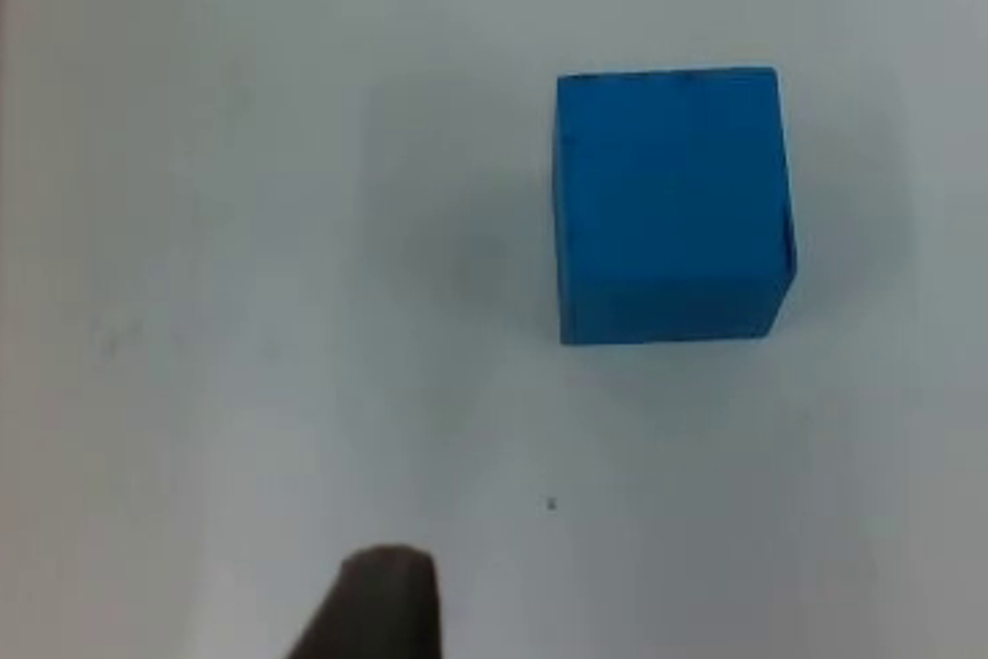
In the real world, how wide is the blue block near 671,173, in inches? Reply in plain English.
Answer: The real-world width of the blue block near 671,173 is close to 2.0 in.
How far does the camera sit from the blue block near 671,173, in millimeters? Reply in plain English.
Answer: From where the picture was taken, the blue block near 671,173 is about 354 mm away.
